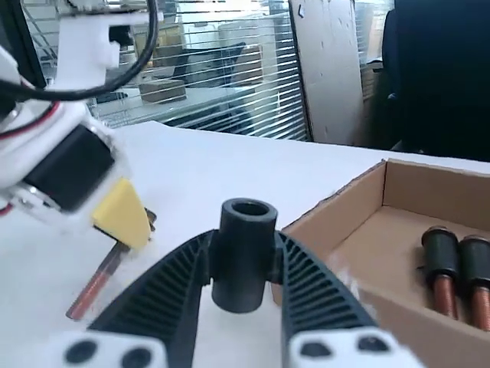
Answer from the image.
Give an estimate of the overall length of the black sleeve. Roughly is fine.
approximately 39 millimetres
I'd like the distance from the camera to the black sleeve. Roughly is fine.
approximately 113 millimetres
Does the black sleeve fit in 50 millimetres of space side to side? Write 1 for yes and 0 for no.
1
